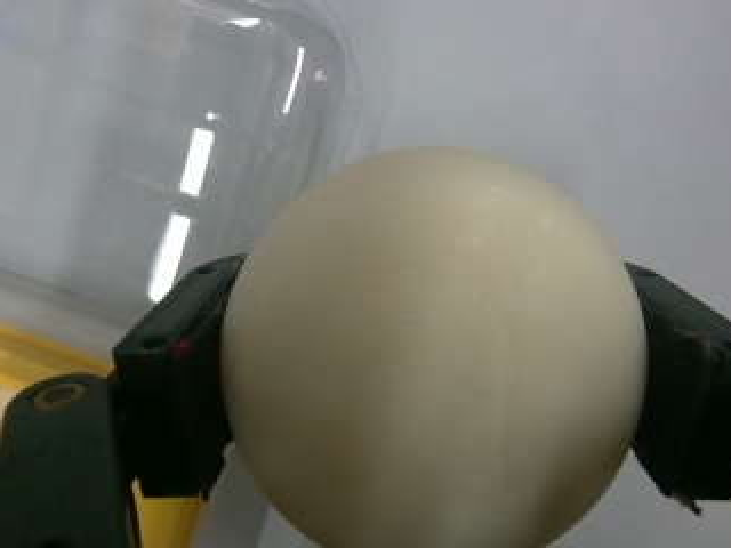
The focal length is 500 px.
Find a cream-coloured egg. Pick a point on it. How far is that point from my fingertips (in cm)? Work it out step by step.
Where the fingertips would meet: at (414, 307), depth ≈ 11.4 cm
Cream-coloured egg: at (435, 350), depth ≈ 6.6 cm
Ahead = object depth - fingertip depth = 6.6 - 11.4 = -4.8 cm
Right of the fingertips ≈ -0.1 cm
Down from the fingertips ≈ 0.3 cm
Distance = sqrt(ahead^2 + right^2 + down^2) = sqrt((-4.8)^2 + (-0.1)^2 + 0.3^2) = 4.8 cm
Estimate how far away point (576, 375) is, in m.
0.067
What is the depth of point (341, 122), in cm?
13.6
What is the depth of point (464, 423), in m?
0.066
